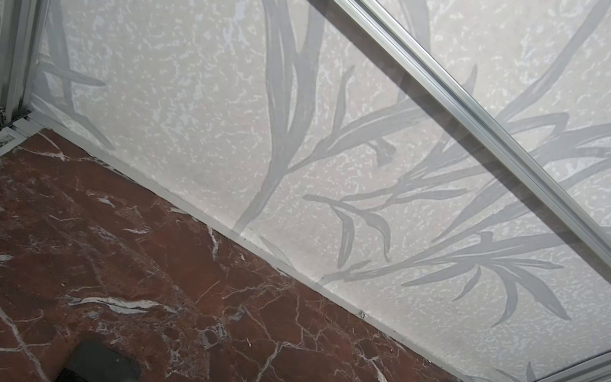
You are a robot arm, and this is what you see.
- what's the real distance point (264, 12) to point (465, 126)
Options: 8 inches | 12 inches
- 12 inches
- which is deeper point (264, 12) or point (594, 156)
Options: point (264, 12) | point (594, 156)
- point (594, 156)
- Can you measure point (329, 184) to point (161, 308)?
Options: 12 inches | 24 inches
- 12 inches
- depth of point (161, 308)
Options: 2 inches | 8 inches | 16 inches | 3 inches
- 16 inches
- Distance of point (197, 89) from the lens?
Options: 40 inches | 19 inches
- 19 inches
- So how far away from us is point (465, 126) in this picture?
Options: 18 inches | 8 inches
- 18 inches
